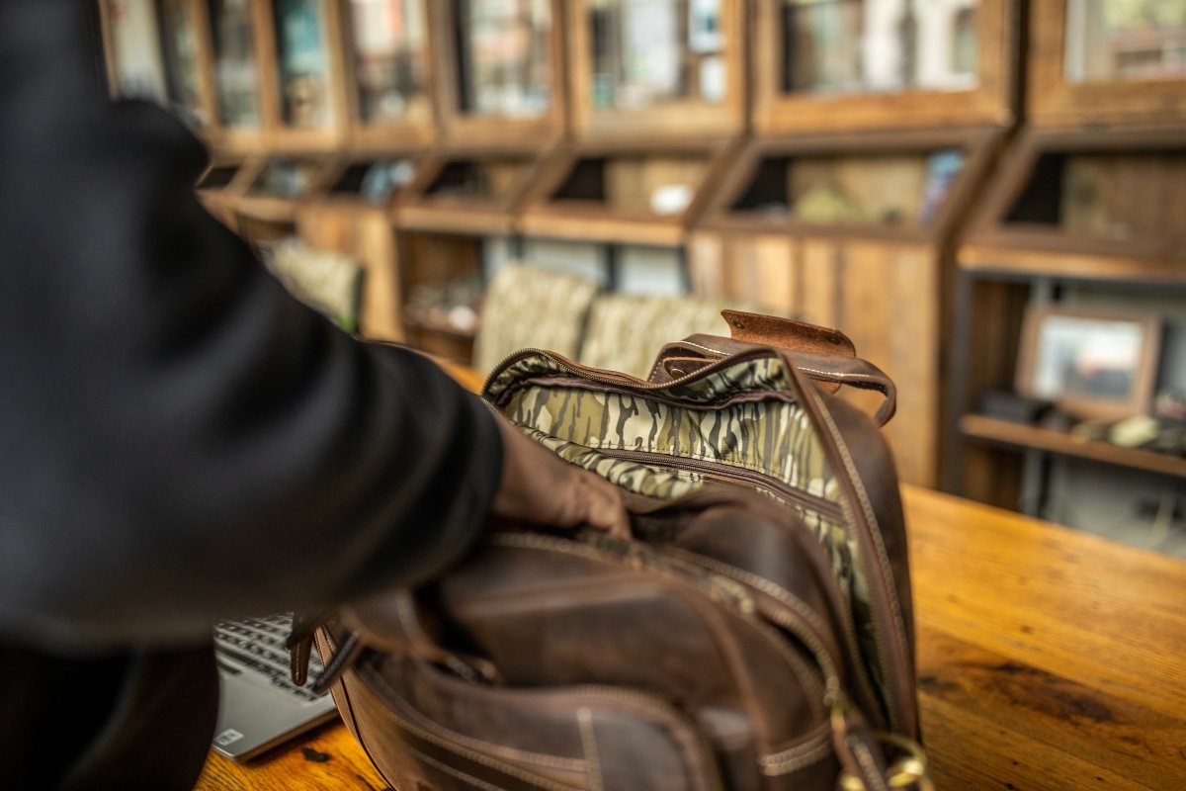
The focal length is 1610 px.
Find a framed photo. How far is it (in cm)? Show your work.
Location: (1089, 360)
Endpoints: (1021, 350), (1155, 370)
Apparent span = √((1155 − 1021)² + (370 − 350)²) = 135 px
Real span ≈ 26.1 cm
Depth = focal length × real span / apparent span = 1610 × 26.1 / 135 = 311.3 cm
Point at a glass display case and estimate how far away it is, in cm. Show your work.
Location: (853, 189)
Endpoints: (731, 203), (957, 177)
Apparent span = √((957 − 731)² + (203 − 177)²) = 227 px
Real span ≈ 51.4 cm
Depth = focal length × real span / apparent span = 1610 × 51.4 / 227 = 364.6 cm
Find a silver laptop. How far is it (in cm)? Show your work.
Location: (262, 689)
Endpoints: (251, 618), (269, 748)
Apparent span = √((269 − 251)² + (748 − 618)²) = 131 px
Real span ≈ 13.5 cm
Depth = focal length × real span / apparent span = 1610 × 13.5 / 131 = 165.9 cm
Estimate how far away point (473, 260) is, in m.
5.01
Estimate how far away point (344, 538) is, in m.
1.20
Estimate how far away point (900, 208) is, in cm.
363.4
